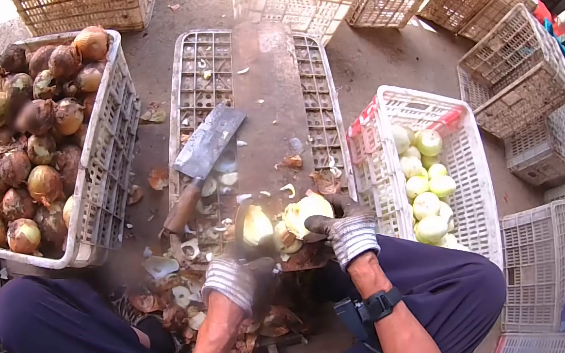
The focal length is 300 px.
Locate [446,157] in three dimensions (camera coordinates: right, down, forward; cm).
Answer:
(53.4, -5.8, 86.5)

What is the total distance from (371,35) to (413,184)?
0.70 metres

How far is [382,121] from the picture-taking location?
0.65 m

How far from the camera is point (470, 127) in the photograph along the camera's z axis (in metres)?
0.75

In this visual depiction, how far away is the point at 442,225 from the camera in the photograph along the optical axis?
711mm

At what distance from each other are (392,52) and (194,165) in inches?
40.46

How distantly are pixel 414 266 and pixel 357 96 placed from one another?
692 millimetres

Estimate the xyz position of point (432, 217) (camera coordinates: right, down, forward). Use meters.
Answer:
(0.396, 0.110, 0.713)

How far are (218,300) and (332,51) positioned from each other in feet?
3.21

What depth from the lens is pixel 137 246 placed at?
0.68 meters

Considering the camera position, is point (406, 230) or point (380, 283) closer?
point (380, 283)

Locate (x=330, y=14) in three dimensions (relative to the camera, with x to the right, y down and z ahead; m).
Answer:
(0.164, -0.507, 0.840)

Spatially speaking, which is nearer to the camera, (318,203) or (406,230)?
(318,203)

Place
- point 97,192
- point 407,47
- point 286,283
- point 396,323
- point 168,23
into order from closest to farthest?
point 396,323
point 97,192
point 286,283
point 168,23
point 407,47

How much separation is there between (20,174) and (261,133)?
496 mm

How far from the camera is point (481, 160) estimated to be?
0.71 m

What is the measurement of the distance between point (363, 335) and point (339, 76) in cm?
87.8

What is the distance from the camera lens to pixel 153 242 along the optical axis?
688 mm

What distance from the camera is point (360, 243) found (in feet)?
1.30

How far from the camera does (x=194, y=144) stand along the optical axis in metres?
0.52

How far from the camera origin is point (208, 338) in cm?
33.6

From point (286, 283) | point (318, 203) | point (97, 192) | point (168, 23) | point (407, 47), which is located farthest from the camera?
point (407, 47)

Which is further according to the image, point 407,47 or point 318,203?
point 407,47
